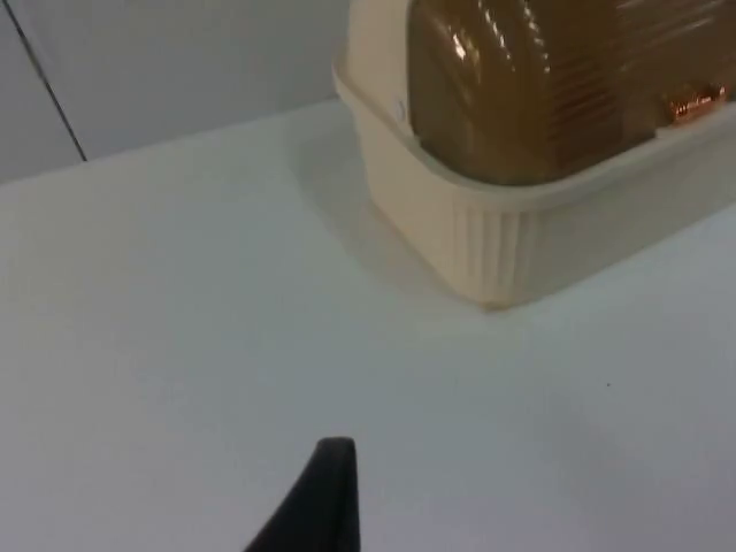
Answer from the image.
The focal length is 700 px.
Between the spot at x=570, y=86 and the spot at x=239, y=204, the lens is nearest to the spot at x=570, y=86.
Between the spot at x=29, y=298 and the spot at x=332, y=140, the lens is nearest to the spot at x=29, y=298.
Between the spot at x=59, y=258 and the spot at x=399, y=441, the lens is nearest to the spot at x=399, y=441.
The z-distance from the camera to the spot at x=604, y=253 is 53.3 cm.
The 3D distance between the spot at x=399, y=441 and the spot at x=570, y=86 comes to 24.7 cm.
